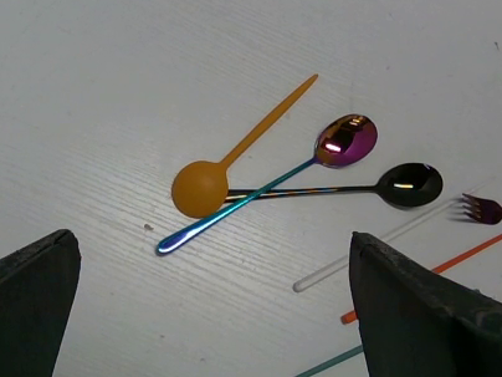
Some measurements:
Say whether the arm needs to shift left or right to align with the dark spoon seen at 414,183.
Right.
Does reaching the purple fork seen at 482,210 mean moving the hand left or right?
Right.
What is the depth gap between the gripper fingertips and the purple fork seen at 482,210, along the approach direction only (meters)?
Approximately 0.185 meters.
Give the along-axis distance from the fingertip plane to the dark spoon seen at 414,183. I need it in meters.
Approximately 0.183 meters.
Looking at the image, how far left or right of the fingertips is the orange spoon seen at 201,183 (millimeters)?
Left by 17 millimeters.
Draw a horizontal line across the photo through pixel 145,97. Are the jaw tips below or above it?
Below.
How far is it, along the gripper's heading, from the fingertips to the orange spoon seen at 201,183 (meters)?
Approximately 0.157 meters.
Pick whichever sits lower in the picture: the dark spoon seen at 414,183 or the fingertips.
The fingertips.
